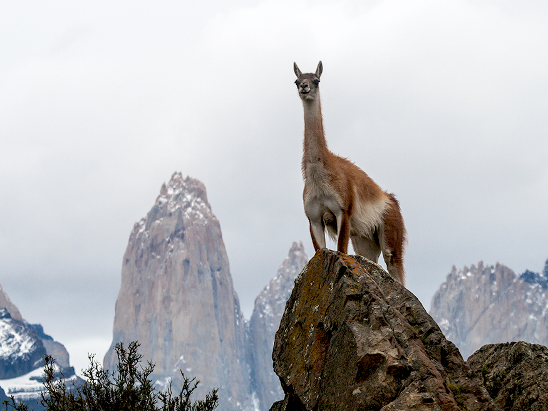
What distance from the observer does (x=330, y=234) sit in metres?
28.3

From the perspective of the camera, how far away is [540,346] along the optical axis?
72.9 feet

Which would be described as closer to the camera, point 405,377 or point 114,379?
point 405,377

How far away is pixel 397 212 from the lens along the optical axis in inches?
1209

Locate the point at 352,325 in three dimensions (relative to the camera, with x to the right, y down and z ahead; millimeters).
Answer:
(1016, 1556, 19591)

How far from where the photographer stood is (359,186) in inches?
1130

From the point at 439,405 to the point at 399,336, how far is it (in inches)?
80.7

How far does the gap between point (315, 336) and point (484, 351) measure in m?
3.47

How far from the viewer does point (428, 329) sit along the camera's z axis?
836 inches

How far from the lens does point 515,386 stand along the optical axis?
20696mm

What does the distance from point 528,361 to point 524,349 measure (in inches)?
18.5

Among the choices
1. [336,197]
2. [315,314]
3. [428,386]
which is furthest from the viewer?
[336,197]

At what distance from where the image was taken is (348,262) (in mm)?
21544

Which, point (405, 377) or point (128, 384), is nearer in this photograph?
point (405, 377)

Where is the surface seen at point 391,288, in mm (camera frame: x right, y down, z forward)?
(1796, 1273, 23152)

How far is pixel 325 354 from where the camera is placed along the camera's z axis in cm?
2045

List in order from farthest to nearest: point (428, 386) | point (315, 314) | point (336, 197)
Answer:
point (336, 197), point (315, 314), point (428, 386)

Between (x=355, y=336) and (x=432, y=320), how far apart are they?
256cm

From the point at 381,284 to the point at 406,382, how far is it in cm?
517

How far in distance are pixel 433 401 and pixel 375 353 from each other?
1.36 metres

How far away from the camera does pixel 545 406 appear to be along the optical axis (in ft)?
65.2

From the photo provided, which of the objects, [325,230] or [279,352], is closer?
[279,352]

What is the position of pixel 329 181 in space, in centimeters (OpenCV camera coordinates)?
(99, -43, 2678)
